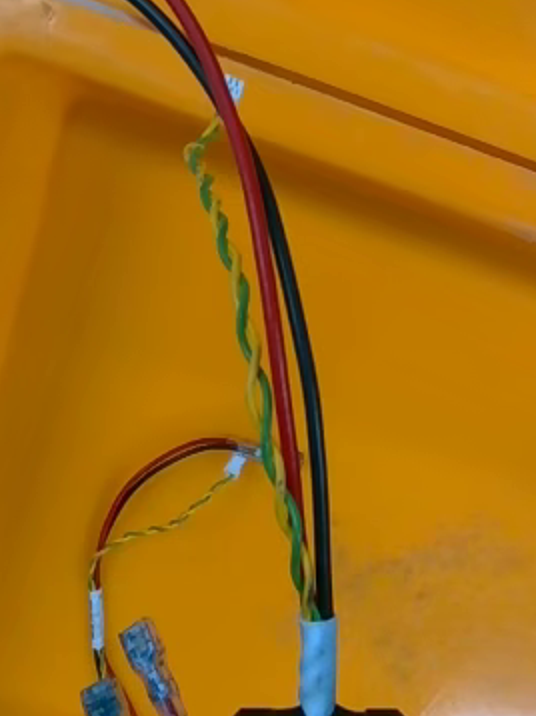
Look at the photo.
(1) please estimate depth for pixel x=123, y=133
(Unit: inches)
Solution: about 10.0 inches
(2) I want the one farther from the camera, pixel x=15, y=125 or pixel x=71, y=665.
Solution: pixel x=71, y=665
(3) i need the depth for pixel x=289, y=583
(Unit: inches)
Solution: about 11.5 inches
